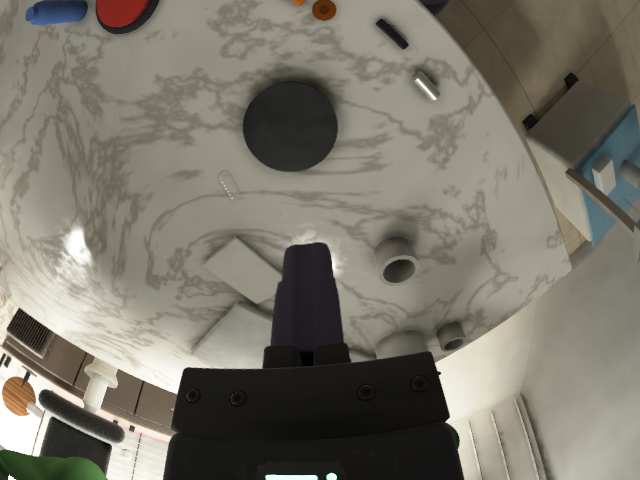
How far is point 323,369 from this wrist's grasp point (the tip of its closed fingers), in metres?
0.070

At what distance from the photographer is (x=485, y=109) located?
40.3 cm

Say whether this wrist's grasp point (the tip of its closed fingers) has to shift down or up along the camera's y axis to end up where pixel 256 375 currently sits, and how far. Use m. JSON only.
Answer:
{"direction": "down", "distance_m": 0.027}

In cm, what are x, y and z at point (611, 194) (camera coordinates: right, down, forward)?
(156.7, -24.5, 89.9)

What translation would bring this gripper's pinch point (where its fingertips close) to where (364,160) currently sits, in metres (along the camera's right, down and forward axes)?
(0.083, -0.147, 0.341)

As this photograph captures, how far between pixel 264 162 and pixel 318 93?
143 millimetres

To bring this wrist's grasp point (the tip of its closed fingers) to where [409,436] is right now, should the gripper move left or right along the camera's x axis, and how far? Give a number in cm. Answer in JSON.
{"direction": "right", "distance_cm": 2.5}

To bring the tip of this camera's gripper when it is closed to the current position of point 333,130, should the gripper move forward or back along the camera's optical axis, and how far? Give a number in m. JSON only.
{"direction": "forward", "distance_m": 0.283}

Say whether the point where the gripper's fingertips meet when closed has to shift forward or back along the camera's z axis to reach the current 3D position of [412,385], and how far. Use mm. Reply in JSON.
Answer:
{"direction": "back", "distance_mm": 72}

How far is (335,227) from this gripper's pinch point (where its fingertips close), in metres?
0.433

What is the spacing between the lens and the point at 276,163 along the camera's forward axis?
445 millimetres

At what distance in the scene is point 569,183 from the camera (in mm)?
991

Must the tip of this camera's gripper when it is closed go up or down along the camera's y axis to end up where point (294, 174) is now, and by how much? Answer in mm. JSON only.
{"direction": "up", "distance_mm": 124}

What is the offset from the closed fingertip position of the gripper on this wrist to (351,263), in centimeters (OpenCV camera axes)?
(7.6, 4.5, 49.3)

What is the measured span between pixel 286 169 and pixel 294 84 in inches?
5.60

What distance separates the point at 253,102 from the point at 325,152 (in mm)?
140

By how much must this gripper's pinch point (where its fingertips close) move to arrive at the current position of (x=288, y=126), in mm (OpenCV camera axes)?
(-43, -182, 273)

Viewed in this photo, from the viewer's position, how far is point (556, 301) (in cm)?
185.6

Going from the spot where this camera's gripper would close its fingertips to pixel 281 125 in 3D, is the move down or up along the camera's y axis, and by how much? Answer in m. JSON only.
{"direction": "up", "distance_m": 0.183}

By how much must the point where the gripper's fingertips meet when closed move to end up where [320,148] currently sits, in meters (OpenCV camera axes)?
(0.006, -0.154, 0.301)
